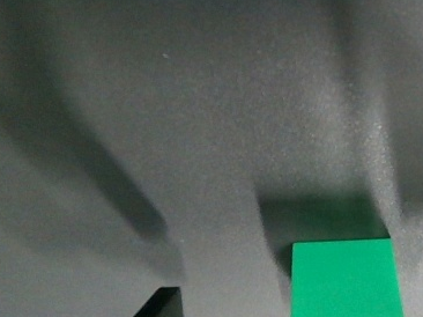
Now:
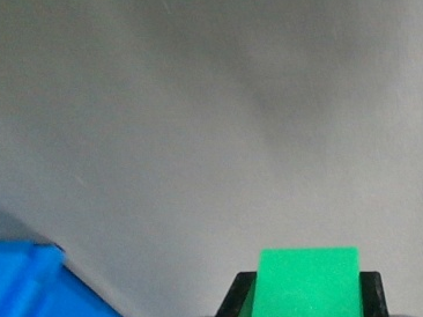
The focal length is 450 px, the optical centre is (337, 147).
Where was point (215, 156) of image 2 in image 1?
out of view
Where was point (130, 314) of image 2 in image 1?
out of view
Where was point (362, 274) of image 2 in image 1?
on the gripper
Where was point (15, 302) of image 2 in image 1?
out of view
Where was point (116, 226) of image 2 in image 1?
out of view
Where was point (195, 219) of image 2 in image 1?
out of view
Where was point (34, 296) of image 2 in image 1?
out of view
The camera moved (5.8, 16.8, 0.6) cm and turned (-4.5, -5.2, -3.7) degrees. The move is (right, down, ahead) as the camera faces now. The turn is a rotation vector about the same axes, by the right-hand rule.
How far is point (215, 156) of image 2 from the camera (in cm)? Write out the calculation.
In image 1: out of view, so can't triangulate
Depth ≈ 31.4 cm
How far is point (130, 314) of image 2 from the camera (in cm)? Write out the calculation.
In image 1: out of view, so can't triangulate
Depth ≈ 52.8 cm
